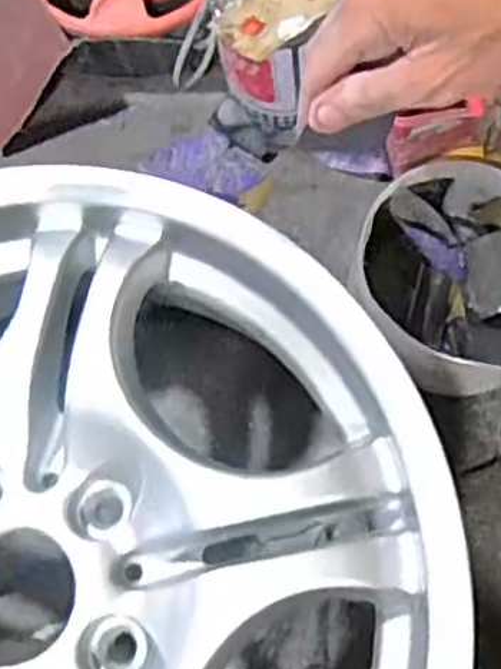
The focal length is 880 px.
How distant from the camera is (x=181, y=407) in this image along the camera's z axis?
68.3 cm

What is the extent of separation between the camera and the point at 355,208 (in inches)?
28.09

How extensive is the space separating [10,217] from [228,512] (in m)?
0.219

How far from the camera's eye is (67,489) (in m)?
0.499

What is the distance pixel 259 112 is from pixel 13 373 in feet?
1.063

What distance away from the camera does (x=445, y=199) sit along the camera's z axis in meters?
0.682

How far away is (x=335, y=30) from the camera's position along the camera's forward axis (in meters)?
0.367

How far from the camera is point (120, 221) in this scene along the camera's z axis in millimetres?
530

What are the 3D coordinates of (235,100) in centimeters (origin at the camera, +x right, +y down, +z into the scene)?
(-1.3, -19.9, 73.0)

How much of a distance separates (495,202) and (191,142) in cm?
26.3

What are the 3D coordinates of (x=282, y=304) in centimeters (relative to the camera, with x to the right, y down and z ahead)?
(1.9, -1.9, 51.6)

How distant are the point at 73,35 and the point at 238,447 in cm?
35.3

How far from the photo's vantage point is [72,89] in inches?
29.68

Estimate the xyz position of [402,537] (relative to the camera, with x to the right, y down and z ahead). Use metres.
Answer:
(0.081, 0.104, 0.474)

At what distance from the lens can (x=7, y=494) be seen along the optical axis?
50.9 centimetres

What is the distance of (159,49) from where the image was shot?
28.23 inches
